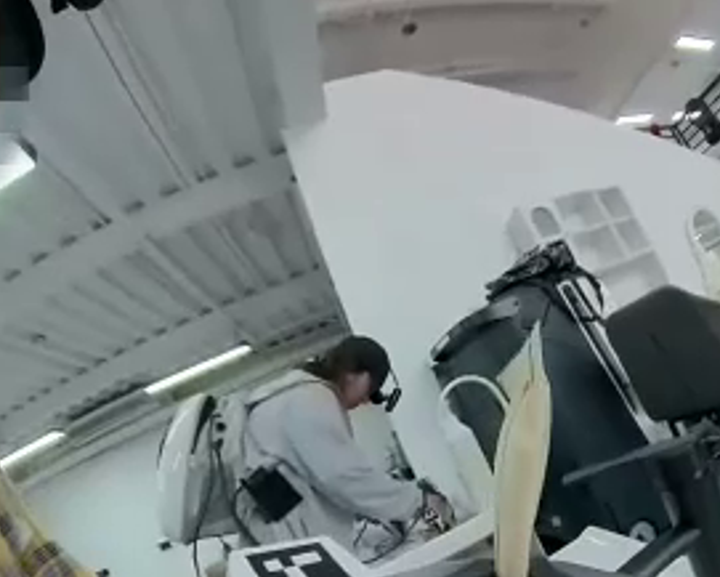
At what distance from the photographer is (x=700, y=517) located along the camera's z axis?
164 mm

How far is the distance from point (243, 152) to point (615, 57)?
6.051 meters

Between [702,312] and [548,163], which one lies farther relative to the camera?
[548,163]

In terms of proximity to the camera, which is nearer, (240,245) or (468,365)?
(468,365)

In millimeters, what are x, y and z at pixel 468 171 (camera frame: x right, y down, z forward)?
(744, -868, 2867)

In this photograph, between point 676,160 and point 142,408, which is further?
point 142,408

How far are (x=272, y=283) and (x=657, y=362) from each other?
3.484 meters

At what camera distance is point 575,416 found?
3.570 ft

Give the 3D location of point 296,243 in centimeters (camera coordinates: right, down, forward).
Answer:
(-52.6, -37.1, 351.6)

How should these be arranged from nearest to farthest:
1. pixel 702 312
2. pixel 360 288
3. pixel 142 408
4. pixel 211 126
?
1. pixel 702 312
2. pixel 360 288
3. pixel 211 126
4. pixel 142 408

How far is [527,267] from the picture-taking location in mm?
1349

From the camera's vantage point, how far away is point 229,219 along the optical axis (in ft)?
9.712

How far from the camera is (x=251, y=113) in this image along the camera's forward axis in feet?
7.250

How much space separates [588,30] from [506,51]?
1.412 meters

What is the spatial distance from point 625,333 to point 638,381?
0.173 m

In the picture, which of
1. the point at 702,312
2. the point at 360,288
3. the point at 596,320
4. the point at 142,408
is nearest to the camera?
the point at 702,312

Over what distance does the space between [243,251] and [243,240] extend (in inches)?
6.17

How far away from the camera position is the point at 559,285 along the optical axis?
129.2cm

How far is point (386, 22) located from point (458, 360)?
17.517 feet

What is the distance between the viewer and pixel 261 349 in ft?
15.381

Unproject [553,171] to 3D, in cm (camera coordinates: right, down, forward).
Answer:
(144.7, -97.6, 290.4)

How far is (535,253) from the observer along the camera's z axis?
1.383m

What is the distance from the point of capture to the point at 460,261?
2.530 m
